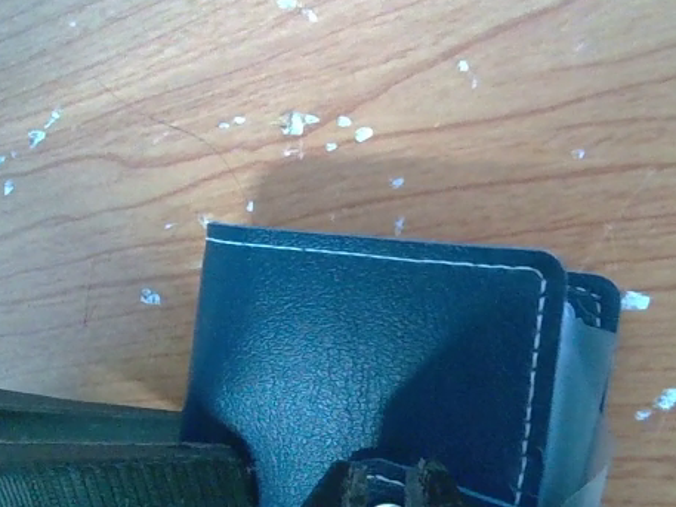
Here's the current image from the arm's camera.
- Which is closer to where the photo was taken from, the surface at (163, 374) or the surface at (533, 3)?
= surface at (533, 3)
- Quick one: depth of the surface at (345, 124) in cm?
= 12.5
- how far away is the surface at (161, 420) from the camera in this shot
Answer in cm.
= 12.6
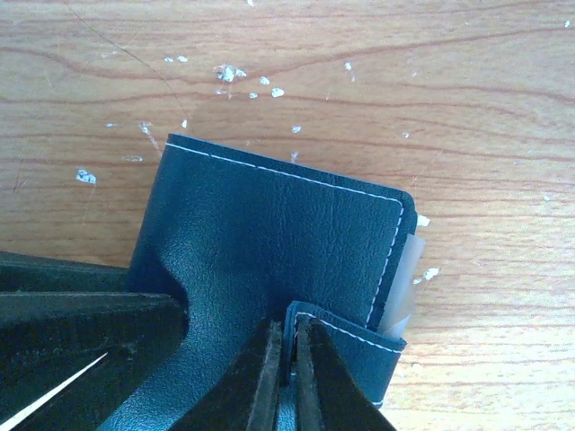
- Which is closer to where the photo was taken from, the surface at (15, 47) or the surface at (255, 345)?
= surface at (255, 345)
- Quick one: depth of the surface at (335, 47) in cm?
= 11.2
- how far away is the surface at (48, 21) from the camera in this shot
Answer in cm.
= 10.8
